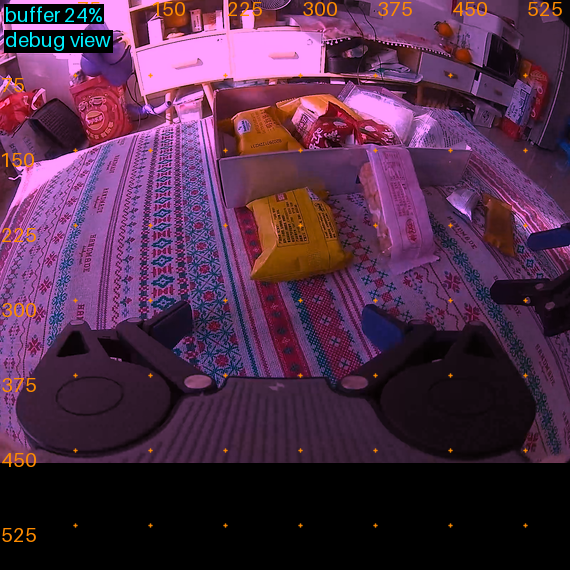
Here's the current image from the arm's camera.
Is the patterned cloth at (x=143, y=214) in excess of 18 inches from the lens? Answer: No
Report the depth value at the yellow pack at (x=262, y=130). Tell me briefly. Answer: Looks like 8 inches.
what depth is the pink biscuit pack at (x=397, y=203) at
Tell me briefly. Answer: 6 inches, roughly.
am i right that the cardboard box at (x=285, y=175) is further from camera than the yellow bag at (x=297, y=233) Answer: Yes
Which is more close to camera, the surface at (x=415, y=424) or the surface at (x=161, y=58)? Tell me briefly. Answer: Closer: the surface at (x=415, y=424)
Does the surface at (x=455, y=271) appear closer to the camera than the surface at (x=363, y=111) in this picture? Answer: Yes
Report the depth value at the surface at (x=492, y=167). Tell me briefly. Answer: 11 inches, roughly.
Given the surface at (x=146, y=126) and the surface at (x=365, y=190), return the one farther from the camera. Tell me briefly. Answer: The surface at (x=146, y=126), I'd say.
